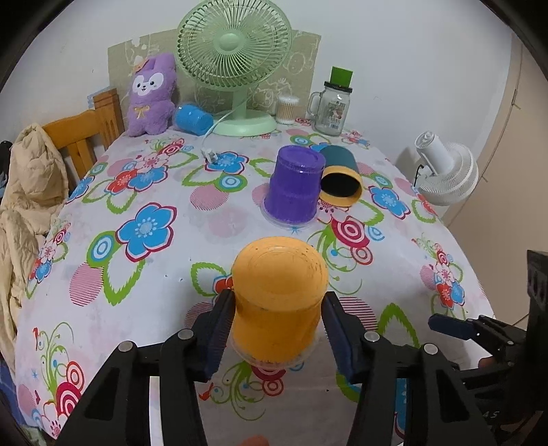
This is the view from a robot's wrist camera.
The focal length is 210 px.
(1) The purple plush at (151, 110) stays where it is. Does the purple cup at (294, 191) need to be moved left or right to reach it? Format: JSON
Solution: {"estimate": "left"}
(2) Does the purple cup at (294, 191) need to move down or up in the image so that it reaches the blue cup at (189, 118)? Format: JSON
Solution: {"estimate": "up"}
(3) If the purple cup at (294, 191) stays put, does the purple plush at (151, 110) need a nudge closer to the camera or farther from the camera to meet it? Format: JSON
Solution: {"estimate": "closer"}
